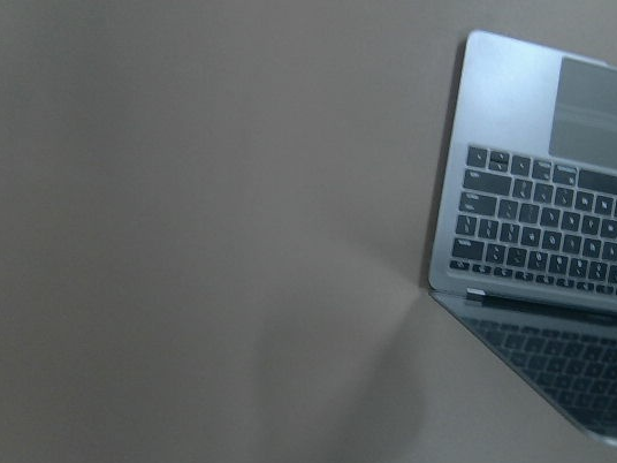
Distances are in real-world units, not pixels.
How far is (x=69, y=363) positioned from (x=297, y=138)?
9.12 inches

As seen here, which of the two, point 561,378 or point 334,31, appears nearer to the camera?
point 561,378

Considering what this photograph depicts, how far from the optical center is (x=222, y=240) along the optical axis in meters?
0.402

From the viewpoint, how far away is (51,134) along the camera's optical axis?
384 millimetres

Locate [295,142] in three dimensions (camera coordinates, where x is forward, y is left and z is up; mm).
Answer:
(411, 10, 68)

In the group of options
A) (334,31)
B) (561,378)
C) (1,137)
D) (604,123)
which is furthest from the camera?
(604,123)

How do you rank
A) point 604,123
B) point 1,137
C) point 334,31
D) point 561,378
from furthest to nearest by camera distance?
point 604,123 → point 334,31 → point 1,137 → point 561,378

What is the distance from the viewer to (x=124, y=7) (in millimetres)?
394

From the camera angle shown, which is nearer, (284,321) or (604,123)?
(284,321)

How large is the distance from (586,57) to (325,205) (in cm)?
25.7

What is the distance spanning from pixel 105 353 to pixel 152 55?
217 mm

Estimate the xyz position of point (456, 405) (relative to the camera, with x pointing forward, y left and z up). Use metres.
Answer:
(0.429, -0.120, -0.142)

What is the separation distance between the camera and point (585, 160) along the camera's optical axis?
1.449 feet

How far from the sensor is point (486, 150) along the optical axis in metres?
0.428

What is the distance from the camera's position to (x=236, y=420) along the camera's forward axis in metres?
0.401

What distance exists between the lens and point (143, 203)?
0.393 metres

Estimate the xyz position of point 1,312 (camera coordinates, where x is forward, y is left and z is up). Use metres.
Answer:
(0.377, 0.212, -0.056)

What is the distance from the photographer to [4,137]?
37.9 centimetres

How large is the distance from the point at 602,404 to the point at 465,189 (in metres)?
0.212

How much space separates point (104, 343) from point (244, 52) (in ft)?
0.778

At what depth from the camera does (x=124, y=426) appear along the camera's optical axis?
0.388m

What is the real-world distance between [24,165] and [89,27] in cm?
10.8
